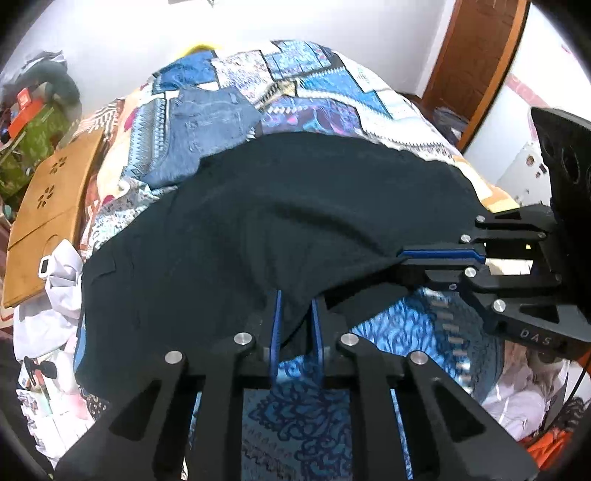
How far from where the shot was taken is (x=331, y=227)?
16.6cm

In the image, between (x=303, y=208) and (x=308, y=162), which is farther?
(x=308, y=162)

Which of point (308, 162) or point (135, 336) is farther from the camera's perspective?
point (308, 162)

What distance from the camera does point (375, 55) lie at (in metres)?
1.376

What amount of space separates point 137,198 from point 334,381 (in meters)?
0.357

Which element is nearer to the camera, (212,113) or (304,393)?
(304,393)

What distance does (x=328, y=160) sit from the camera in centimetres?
22.8

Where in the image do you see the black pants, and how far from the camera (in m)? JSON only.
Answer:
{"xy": [281, 222], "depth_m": 0.171}

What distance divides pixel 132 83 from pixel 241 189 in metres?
1.519

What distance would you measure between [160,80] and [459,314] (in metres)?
0.844

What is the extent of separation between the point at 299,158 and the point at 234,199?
0.084 m

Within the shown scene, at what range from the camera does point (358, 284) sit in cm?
13.9

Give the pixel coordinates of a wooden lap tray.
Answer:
[48, 207]

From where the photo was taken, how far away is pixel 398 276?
0.437 feet

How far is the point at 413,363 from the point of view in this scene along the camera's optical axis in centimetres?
6.0

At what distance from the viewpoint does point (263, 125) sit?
1.051ft

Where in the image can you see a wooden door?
[477,56]

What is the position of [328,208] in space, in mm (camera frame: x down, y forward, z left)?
(-23, 173, -25)

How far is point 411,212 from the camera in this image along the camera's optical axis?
0.190 meters

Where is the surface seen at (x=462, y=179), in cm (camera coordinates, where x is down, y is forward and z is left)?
(-11.6, 34.6, -32.3)
